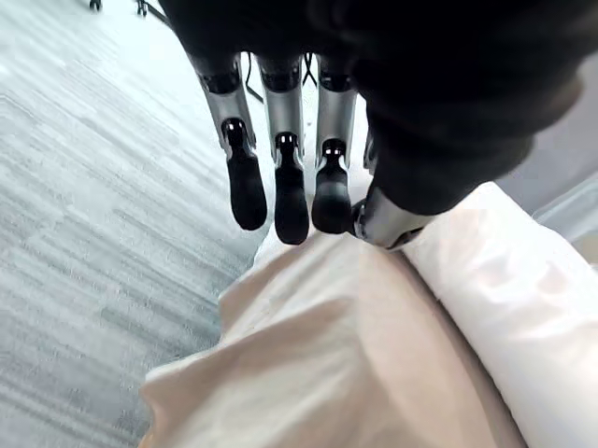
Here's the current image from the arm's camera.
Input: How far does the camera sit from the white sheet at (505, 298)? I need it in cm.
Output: 22.2 cm
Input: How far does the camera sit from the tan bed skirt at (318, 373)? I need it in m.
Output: 0.233 m
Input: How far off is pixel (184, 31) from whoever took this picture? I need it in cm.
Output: 7.7 cm
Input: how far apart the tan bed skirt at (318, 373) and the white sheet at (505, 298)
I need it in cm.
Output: 16.1 cm
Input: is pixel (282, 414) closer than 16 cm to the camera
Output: no
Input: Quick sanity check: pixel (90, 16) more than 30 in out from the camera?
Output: yes
